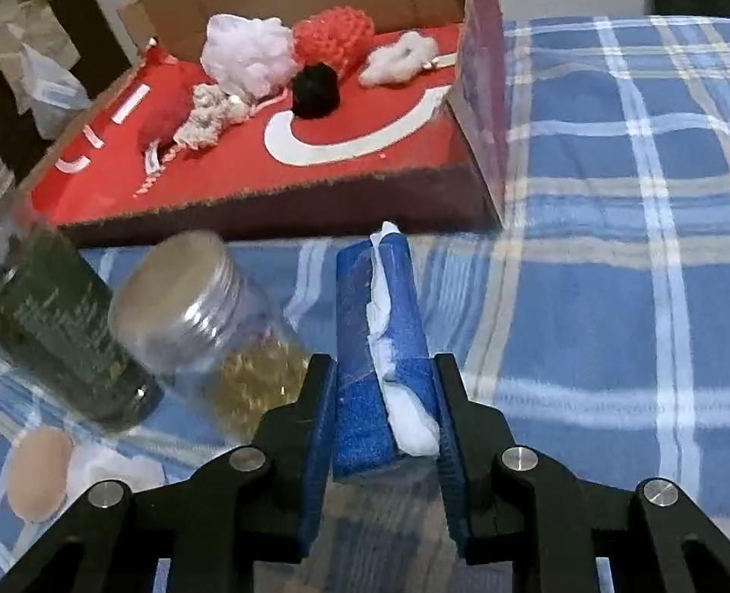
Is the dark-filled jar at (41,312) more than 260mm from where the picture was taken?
no
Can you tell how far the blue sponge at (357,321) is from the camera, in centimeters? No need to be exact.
Somewhere near 12cm.
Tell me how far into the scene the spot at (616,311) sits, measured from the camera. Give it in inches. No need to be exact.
About 6in.
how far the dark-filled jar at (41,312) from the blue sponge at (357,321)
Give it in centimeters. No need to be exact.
That's roughly 12cm.
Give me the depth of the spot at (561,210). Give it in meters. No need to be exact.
Looks like 0.19m.
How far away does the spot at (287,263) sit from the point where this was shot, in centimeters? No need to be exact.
The depth is 22cm.
